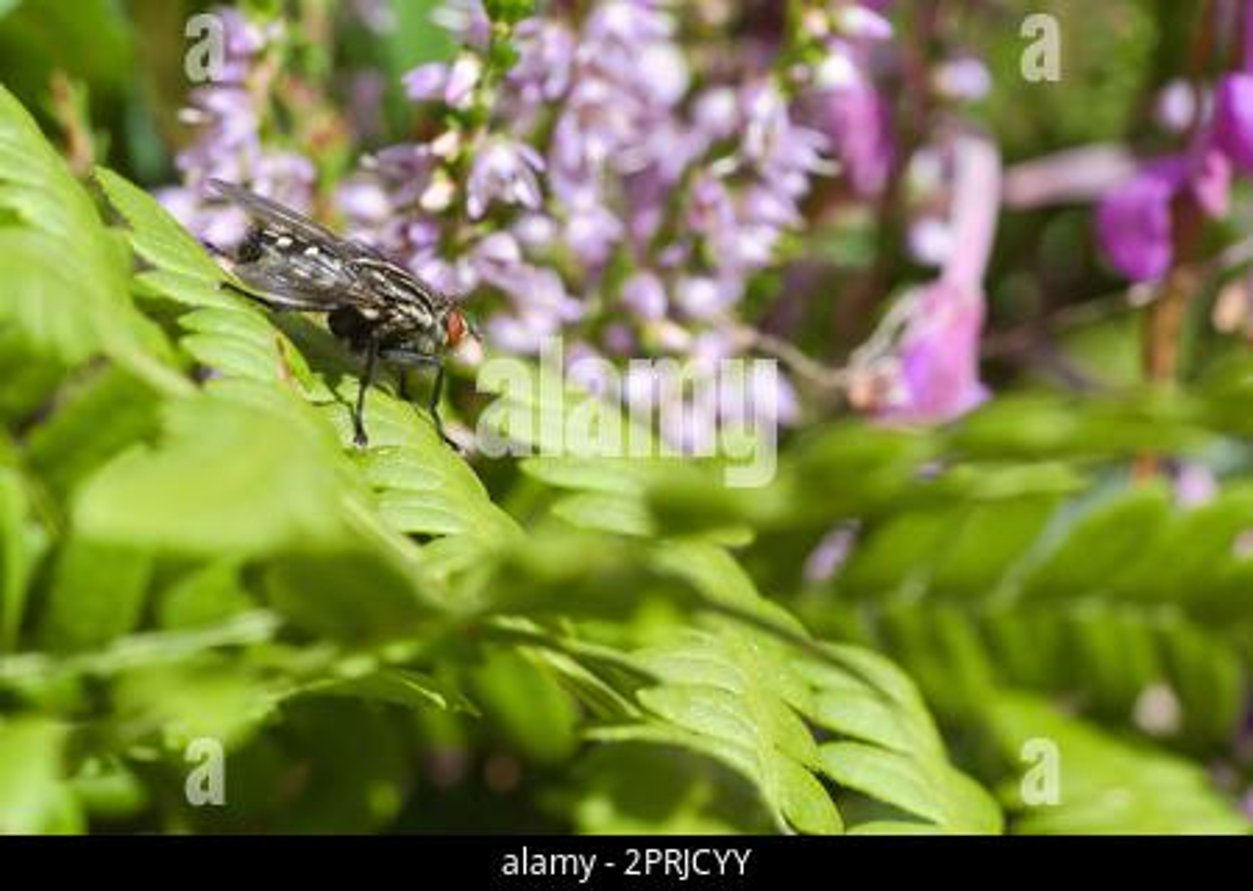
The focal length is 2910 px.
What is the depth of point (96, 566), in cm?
9.4
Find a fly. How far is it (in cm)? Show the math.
Pixel: (346, 293)
Endpoints: (210, 185), (455, 444)
Size in the image = sqrt((455 - 210)^2 + (444 - 185)^2) = 357 px
Real size: about 1.4 cm
Depth = focal length * real size / size in the image = 2910 * 1.4 / 357 = 11.4 cm
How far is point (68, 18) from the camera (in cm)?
14.1
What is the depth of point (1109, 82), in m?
0.177
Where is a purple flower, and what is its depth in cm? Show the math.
Pixel: (939, 313)
Endpoints: (900, 421), (995, 148)
Size in the image = sqrt((995 - 900)^2 + (421 - 148)^2) = 289 px
Real size: about 1.5 cm
Depth = focal length * real size / size in the image = 2910 * 1.5 / 289 = 15.1 cm
